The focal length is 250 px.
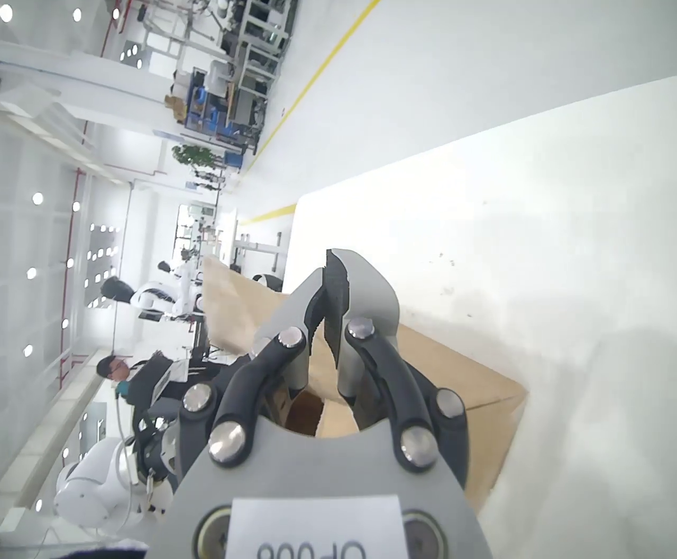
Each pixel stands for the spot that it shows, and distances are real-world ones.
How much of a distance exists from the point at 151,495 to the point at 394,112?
5.687 ft

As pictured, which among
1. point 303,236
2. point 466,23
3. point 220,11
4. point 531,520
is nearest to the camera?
point 531,520

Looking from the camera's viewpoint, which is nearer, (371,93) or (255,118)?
(371,93)

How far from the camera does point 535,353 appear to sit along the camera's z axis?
0.700 feet

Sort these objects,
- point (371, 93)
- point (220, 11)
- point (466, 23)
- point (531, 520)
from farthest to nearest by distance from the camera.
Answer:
point (220, 11), point (371, 93), point (466, 23), point (531, 520)

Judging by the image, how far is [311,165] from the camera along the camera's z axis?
7.990 ft

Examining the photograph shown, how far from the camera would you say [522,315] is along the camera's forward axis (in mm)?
226

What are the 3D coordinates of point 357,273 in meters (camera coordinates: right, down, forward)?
(0.012, 0.001, 0.104)

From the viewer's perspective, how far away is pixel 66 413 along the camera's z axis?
188.09 inches

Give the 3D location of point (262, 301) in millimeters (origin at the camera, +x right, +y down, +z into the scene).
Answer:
(-50, 23, 196)

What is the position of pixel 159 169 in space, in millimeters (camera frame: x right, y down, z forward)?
(-4121, -2490, 6110)

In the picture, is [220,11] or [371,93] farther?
[220,11]

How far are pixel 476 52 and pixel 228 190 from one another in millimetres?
6066

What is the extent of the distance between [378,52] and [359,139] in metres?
0.575

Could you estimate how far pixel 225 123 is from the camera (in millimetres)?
4753

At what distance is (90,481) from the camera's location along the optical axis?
0.956 feet

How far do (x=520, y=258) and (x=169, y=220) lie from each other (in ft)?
25.154

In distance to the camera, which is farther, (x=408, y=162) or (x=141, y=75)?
(x=141, y=75)

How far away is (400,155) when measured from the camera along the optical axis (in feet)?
4.361

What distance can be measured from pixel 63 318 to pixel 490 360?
859.3 centimetres

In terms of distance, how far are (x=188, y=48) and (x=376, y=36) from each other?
4.745 m

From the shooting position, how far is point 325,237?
0.627 metres

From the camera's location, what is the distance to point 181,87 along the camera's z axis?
4.510 m
